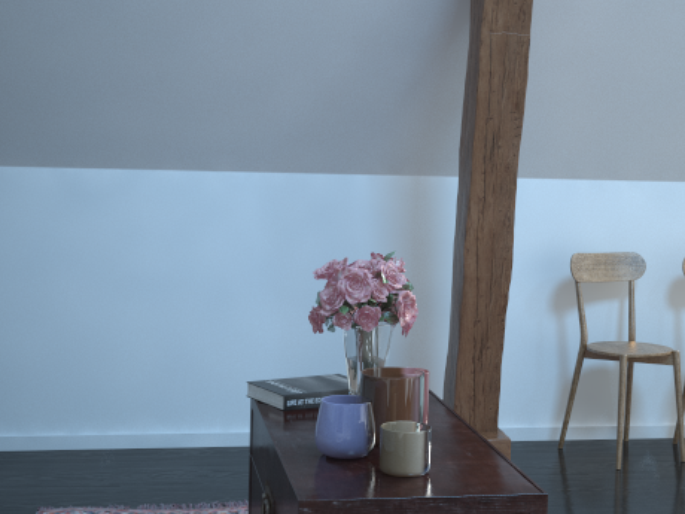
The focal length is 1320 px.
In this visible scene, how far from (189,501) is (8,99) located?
4.56 ft

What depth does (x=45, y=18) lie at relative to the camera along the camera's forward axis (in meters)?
4.01

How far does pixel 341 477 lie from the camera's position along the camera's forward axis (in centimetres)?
233

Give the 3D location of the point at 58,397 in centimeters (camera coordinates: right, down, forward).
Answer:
(-95, 47, 452)

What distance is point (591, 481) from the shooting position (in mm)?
4220

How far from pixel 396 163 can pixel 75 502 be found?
61.9 inches

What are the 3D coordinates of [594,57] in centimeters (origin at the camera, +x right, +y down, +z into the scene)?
(84, -66, 432)

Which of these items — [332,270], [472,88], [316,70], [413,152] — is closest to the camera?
[332,270]

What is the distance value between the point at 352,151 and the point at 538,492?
242 centimetres

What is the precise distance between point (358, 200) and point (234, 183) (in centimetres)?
43

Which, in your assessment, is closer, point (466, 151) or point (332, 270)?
point (332, 270)

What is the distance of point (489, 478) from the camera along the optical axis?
2323 mm

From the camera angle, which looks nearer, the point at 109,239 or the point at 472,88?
the point at 472,88

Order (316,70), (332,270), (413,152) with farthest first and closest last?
(413,152) → (316,70) → (332,270)

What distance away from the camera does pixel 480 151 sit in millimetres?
3992

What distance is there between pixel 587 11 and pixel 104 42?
1525mm

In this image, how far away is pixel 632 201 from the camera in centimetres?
477

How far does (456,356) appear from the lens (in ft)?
13.7

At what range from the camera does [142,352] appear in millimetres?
4547

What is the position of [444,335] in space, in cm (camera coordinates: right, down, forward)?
(36, 28, 470)

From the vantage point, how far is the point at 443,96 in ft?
14.4

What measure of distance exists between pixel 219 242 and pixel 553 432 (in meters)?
1.39

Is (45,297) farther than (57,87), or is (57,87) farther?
(45,297)
